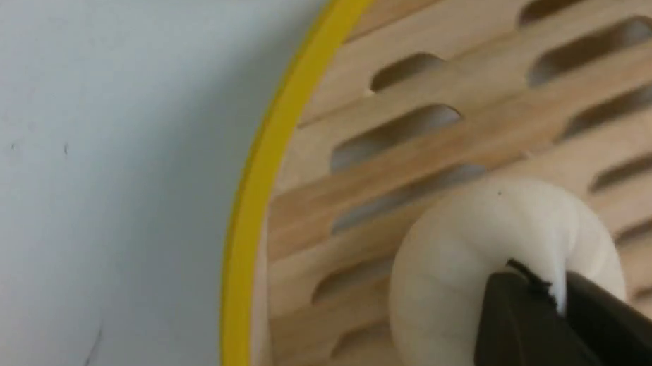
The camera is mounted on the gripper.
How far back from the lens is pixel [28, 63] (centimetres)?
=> Looks like 18.5 cm.
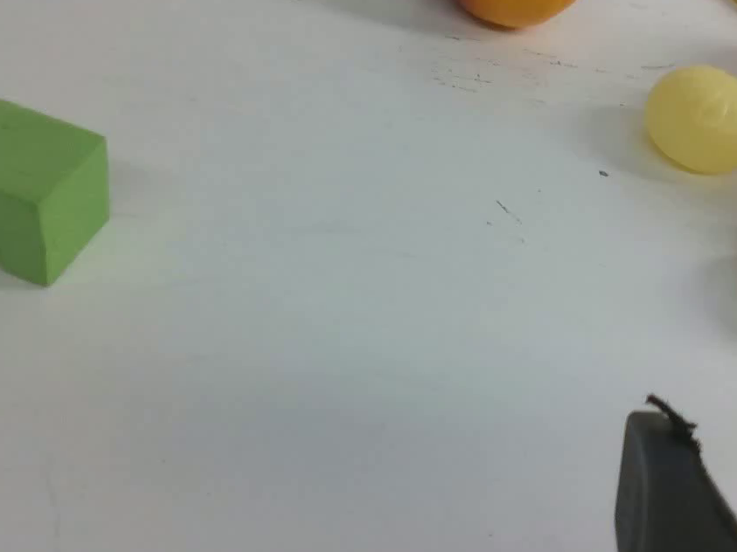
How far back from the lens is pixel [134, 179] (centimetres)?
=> Looks like 27.5 cm.
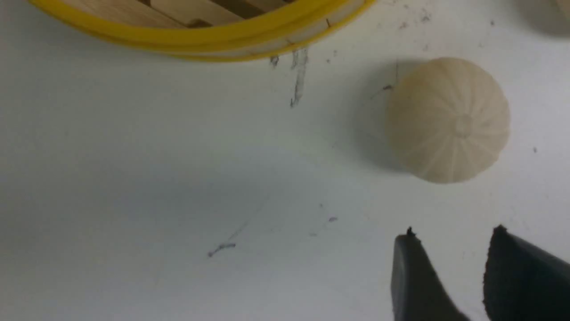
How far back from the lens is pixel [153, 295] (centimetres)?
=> Looks like 23.7 cm.
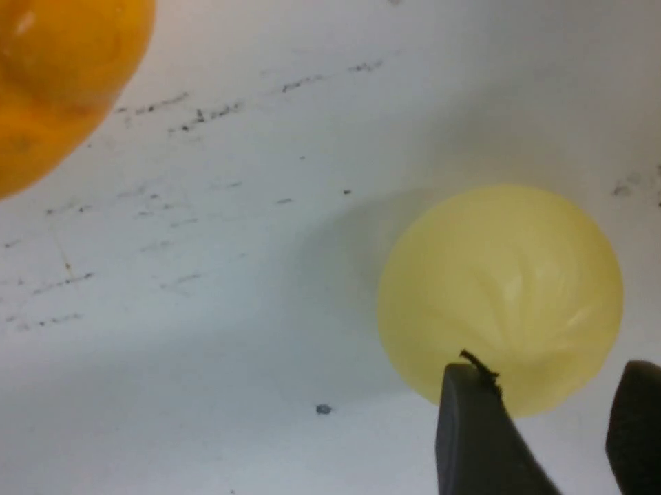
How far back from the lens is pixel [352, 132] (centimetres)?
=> Looks like 14.8 cm.
